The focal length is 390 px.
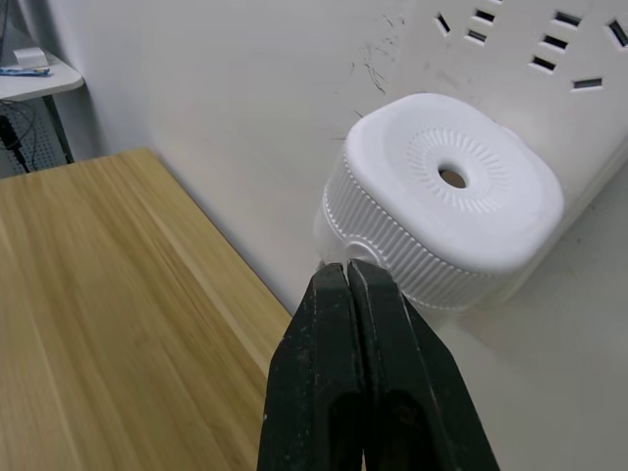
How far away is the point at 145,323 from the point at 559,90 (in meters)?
0.360

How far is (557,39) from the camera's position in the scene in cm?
10.6

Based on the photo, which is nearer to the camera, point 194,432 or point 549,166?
point 549,166

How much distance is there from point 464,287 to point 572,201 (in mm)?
55

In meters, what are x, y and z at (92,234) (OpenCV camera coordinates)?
(-0.250, 0.000, 0.432)

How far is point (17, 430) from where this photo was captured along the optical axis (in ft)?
0.910

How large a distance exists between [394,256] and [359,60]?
138 millimetres

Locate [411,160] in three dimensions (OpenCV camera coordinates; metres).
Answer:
(0.026, -0.019, 0.101)

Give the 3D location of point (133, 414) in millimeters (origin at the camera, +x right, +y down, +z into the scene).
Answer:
(-140, 142, 298)

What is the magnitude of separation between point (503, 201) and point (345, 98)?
134mm

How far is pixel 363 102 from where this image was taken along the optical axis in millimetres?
202

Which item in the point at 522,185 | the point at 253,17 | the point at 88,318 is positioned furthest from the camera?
the point at 88,318

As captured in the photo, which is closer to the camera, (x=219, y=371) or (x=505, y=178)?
(x=505, y=178)

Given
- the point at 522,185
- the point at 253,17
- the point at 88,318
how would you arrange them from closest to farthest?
the point at 522,185 < the point at 253,17 < the point at 88,318

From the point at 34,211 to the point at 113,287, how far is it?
6.37 inches

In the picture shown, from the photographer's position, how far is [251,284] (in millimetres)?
406

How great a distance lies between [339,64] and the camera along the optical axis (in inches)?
8.17

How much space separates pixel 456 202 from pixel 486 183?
0.043ft

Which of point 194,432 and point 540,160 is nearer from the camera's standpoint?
point 540,160

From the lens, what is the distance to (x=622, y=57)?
96 mm

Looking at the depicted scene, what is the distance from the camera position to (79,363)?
0.322 m

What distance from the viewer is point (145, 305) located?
0.373 metres

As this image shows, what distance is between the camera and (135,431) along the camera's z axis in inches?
11.38
